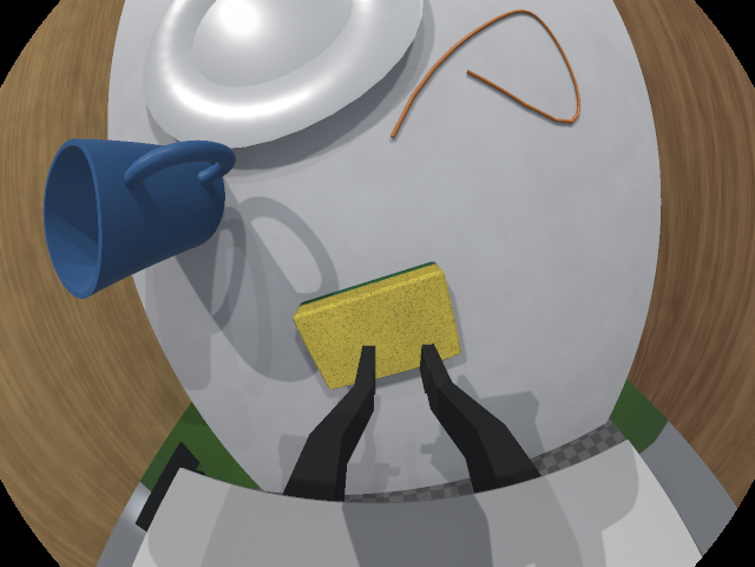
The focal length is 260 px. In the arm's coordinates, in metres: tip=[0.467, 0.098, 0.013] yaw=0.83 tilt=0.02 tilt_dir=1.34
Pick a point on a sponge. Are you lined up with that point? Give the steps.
Sponge: at (380, 321)
Going straight down, the gripper lands at: (391, 315)
Gap right in the image ≈ -0.007 m
Gap up in the image ≈ -0.005 m
Image right, in the arm's axes = (cos(yaw), sin(yaw)) = (cos(0.83), sin(0.83)) = (0.675, 0.738)
Image up, in the arm's axes = (-sin(yaw), cos(yaw)) = (-0.738, 0.675)
Move = gap right · image right + gap up · image up = -0.007 · (0.675, 0.738) + (-0.005) · (-0.738, 0.675) = (-0.001, -0.009) m
Target = tip + move = (0.467, 0.098) + (-0.001, -0.009) = (0.466, 0.089) m
Distance to move = √((-0.001)² + (-0.009)²) = 0.009 m
Lined up (within 0.02 m)? 0.009 < 0.02, so yes
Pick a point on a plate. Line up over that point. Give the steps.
Plate: at (268, 63)
Going straight down, the gripper lands at: (391, 315)
Gap right in the image ≈ -0.083 m
Gap up in the image ≈ 0.175 m
Image right, in the arm's axes = (cos(yaw), sin(yaw)) = (cos(0.83), sin(0.83)) = (0.675, 0.738)
Image up, in the arm's axes = (-sin(yaw), cos(yaw)) = (-0.738, 0.675)
Move = gap right · image right + gap up · image up = -0.083 · (0.675, 0.738) + 0.175 · (-0.738, 0.675) = (-0.185, 0.057) m
Target = tip + move = (0.467, 0.098) + (-0.185, 0.057) = (0.282, 0.155) m
Distance to move = √((-0.185)² + 0.057²) = 0.194 m
Already lined up (within 0.02 m)? 0.194 ≥ 0.02, so no
